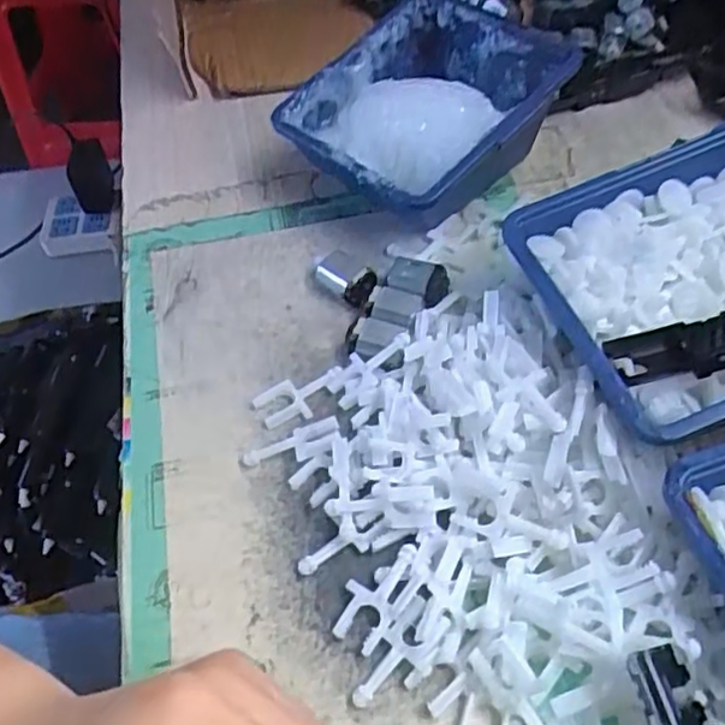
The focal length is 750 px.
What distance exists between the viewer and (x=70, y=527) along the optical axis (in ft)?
1.99

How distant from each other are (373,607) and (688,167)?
9.10 inches

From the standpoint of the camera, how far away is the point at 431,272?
0.35m

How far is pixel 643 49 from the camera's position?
46.2 cm

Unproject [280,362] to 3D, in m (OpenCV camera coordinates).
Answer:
(-0.038, 0.000, 0.343)

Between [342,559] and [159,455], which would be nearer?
[342,559]

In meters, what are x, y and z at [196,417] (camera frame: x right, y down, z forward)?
(-0.073, 0.024, 0.327)

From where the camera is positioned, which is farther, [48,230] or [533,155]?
[48,230]

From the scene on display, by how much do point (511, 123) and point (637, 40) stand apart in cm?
15.5

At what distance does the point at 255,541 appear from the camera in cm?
29.2

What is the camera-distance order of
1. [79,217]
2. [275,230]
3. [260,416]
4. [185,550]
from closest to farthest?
[185,550] → [260,416] → [275,230] → [79,217]

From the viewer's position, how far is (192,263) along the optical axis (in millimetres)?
385

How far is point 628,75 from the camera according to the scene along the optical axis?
0.45 meters

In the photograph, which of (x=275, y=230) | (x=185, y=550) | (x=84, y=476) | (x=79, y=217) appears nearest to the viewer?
(x=185, y=550)

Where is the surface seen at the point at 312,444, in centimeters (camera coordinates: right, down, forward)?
(-2.1, 3.4, 30.9)

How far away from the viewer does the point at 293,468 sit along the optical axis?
12.00 inches

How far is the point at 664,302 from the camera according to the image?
0.31 m

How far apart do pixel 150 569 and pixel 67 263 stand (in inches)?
29.83

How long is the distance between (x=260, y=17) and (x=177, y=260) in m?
0.26

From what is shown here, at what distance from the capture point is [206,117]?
0.50 meters

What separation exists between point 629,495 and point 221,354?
0.604 feet

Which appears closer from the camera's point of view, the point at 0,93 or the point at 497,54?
the point at 497,54

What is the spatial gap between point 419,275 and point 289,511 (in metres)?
0.13
